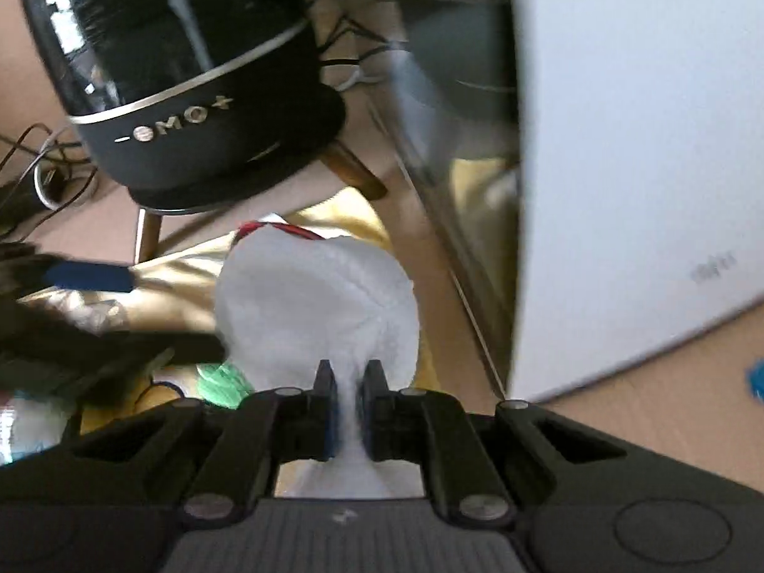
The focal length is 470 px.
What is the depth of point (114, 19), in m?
0.23
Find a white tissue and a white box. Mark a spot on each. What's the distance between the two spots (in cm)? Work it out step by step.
White tissue: pixel (314, 303), depth ≈ 14.3 cm
White box: pixel (659, 90), depth ≈ 9.2 cm
Gap in the image plane ≈ 10.5 cm
Depth gap = 14.3 - 9.2 = 5.1 cm
Straight-line distance = sqrt(gap in the image plane^2 + depth gap^2) = sqrt(10.5^2 + 5.1^2) = 11.7 cm
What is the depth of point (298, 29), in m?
0.28
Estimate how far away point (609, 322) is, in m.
0.16
